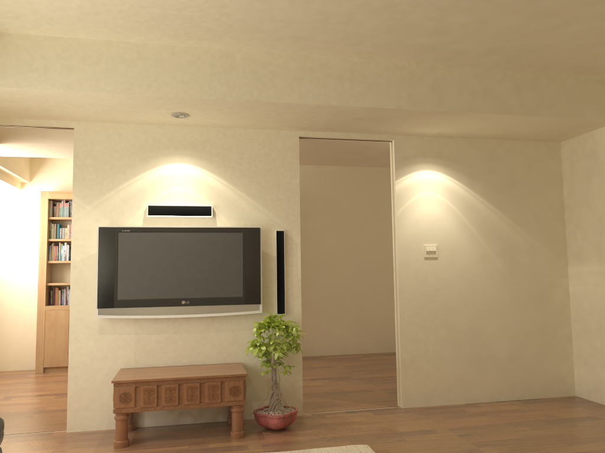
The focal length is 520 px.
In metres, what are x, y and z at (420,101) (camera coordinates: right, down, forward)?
(0.98, -1.04, 4.34)

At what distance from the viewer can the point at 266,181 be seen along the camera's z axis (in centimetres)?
481

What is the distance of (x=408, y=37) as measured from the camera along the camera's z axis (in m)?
3.88

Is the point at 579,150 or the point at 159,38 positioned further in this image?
the point at 579,150

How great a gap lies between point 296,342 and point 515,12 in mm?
2954

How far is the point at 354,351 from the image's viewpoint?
8162 mm

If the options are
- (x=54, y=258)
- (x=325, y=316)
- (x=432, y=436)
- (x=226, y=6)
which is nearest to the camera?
(x=226, y=6)

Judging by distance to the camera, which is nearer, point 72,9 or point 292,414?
point 72,9

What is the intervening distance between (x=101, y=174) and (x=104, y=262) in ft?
2.51

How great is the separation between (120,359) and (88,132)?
6.44 ft

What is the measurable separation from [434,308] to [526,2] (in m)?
2.79

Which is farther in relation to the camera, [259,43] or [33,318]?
[33,318]

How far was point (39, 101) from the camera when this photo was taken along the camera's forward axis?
157 inches

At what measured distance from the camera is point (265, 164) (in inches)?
190

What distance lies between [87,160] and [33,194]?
3.50 meters

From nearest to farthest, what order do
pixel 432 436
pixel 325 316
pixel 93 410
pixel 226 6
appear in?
pixel 226 6 → pixel 432 436 → pixel 93 410 → pixel 325 316

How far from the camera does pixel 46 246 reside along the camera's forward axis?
23.3 feet

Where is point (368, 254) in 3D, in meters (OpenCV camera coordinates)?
(1.06, 0.45, 8.35)

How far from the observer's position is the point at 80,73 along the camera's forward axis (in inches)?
149

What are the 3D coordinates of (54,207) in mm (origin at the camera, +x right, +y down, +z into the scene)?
(-3456, -268, 7305)

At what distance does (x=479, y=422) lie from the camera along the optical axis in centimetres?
441

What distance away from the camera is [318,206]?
27.1ft

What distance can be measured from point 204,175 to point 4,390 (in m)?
3.61
